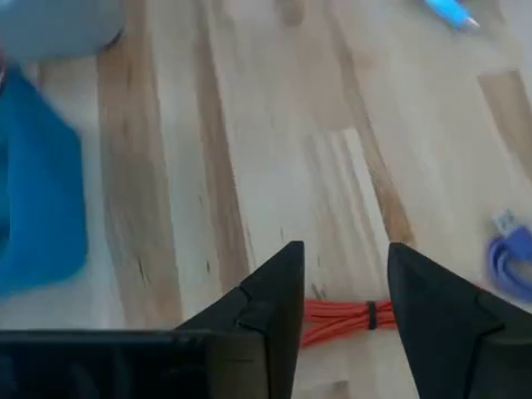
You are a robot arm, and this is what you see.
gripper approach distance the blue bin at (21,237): 2 in
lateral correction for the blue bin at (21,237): left
